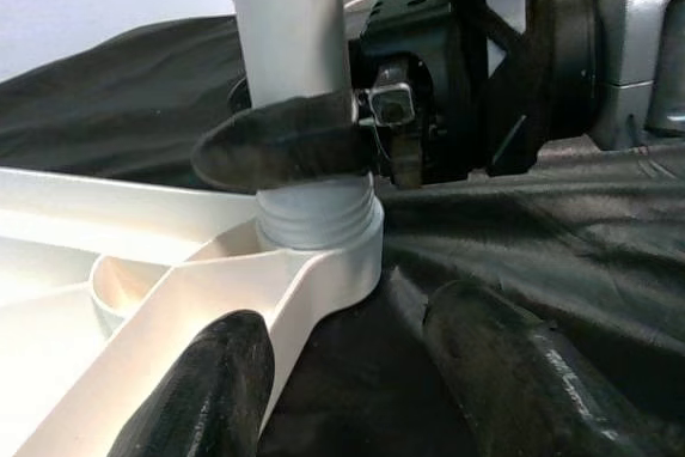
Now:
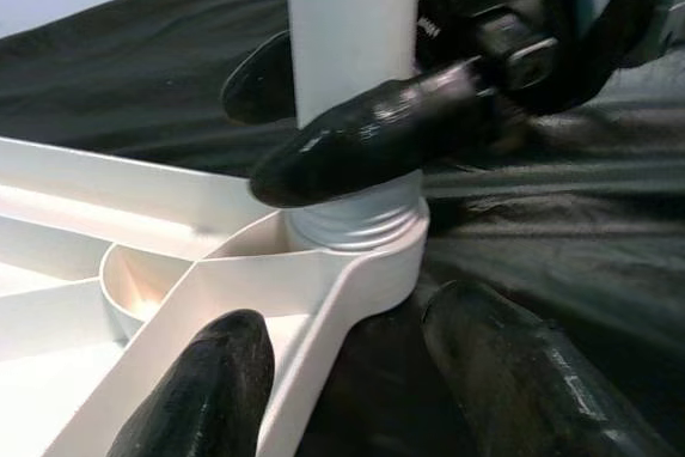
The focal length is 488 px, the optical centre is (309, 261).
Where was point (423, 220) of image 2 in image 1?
[377, 219]
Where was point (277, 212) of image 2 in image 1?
[248, 220]
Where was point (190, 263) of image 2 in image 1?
[169, 268]
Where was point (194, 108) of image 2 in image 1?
[181, 133]
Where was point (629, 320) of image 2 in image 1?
[574, 302]
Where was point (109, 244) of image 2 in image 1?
[97, 255]
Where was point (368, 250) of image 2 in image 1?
[328, 248]
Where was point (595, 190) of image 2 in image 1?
[550, 189]
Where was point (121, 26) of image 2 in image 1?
[118, 64]
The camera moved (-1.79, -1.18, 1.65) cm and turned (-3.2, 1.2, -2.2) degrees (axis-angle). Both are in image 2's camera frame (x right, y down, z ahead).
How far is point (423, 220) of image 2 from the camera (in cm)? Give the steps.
In image 1: (377, 219)
Lens distortion: small
Corrected for the turn = (377, 219) rotated by (3.2, -1.2, 2.2) degrees = (369, 194)
Disparity in x = 369 - 423 = -54 px
Pixels from centre = 369 - 309 = 60 px
Depth = (focal length * move right - pixels from centre * move ahead) / disparity = (488 * (-1.79) - 60 * 1.65) / (-54) = (-873.52 - 99) / (-54) = -972.52 / (-54) = 18.0 cm
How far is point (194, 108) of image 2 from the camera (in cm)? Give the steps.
In image 1: (181, 133)
Lens distortion: small
Corrected for the turn = (181, 133) rotated by (3.2, -1.2, 2.2) degrees = (173, 97)
Disparity in x = 173 - 194 = -21 px
Pixels from centre = 173 - 309 = -136 px
Depth = (focal length * move right - pixels from centre * move ahead) / disparity = (488 * (-1.79) - (-136) * 1.65) / (-21) = (-873.52 - (-224.4)) / (-21) = -649.12 / (-21) = 30.9 cm
